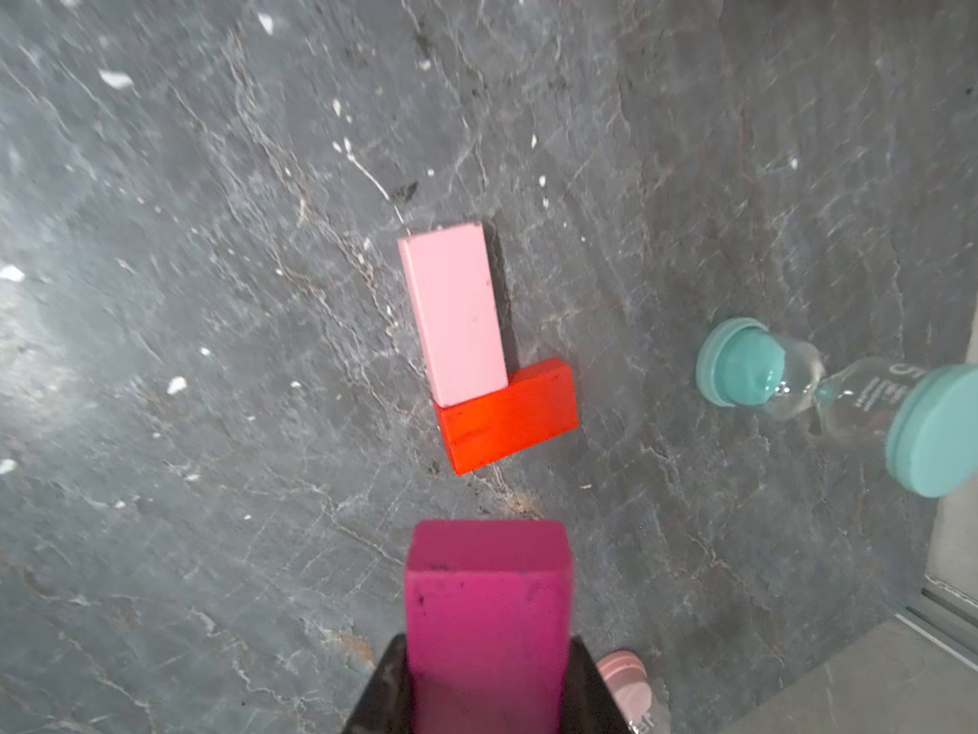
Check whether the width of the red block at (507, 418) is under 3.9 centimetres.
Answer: yes
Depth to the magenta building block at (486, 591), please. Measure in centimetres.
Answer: roughly 7 centimetres
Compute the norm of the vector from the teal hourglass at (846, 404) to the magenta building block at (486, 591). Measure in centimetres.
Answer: roughly 17 centimetres
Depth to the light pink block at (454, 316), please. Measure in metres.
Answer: roughly 0.17 metres
